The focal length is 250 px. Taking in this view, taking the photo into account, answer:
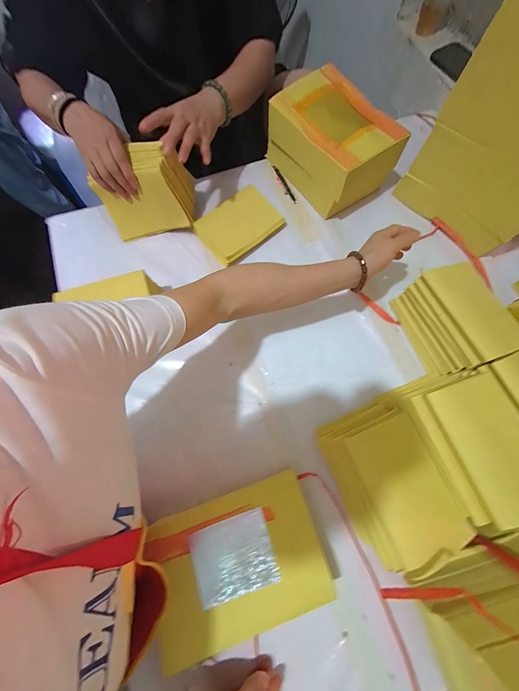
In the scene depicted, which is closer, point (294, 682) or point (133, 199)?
point (294, 682)

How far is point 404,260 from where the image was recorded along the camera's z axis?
0.519 m

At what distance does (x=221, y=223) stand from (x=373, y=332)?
392 mm

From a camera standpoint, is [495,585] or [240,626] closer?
[495,585]

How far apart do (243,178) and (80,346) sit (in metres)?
0.583

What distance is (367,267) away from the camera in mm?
351

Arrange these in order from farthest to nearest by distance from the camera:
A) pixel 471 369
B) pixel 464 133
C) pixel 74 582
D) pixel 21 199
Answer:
1. pixel 21 199
2. pixel 464 133
3. pixel 471 369
4. pixel 74 582

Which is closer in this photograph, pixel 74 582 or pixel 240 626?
pixel 74 582

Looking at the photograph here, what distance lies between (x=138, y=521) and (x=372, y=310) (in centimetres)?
48.6

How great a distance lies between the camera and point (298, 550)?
13.21 inches

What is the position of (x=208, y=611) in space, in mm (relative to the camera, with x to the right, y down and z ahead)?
(-69, 361, 334)

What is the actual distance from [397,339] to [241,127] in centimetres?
73.3

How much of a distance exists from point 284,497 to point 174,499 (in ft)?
0.670

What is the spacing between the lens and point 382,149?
45.0 cm

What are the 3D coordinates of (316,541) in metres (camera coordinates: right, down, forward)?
(0.077, 0.266, 0.334)

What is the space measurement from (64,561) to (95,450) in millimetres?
71

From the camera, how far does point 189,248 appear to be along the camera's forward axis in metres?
0.577

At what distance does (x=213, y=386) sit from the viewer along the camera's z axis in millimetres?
466

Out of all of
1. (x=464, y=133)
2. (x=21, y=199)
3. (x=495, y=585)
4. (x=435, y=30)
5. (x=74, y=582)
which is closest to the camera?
(x=74, y=582)

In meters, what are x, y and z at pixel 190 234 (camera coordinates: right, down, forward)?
(-0.152, -0.245, 0.544)

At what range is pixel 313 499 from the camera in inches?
15.40

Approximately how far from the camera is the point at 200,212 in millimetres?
565

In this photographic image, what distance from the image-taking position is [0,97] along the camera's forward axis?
0.904 meters
